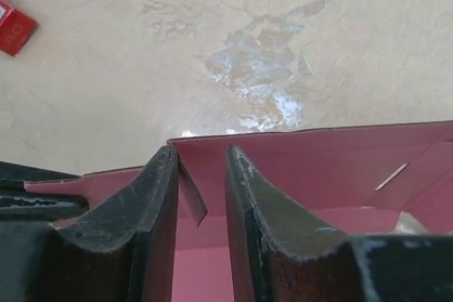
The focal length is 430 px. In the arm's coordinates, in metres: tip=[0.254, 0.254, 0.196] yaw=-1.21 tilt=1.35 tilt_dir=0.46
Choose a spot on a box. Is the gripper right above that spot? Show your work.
Box: at (0, 24)
Where the gripper would land: (213, 163)
Gap right in the image ≈ -0.301 m
Gap up in the image ≈ 0.231 m
Image right, in the arm's axes = (cos(yaw), sin(yaw)) = (cos(-1.21), sin(-1.21)) = (0.353, -0.936)
Image up, in the arm's axes = (-sin(yaw), cos(yaw)) = (0.936, 0.353)
Move = gap right · image right + gap up · image up = -0.301 · (0.353, -0.936) + 0.231 · (0.936, 0.353) = (0.110, 0.363) m
Goal = tip + move = (0.254, 0.254) + (0.110, 0.363) = (0.364, 0.617) m
Length of the move = √(0.110² + 0.363²) = 0.379 m
Lined up (within 0.02 m)? 0.379 ≥ 0.02, so no
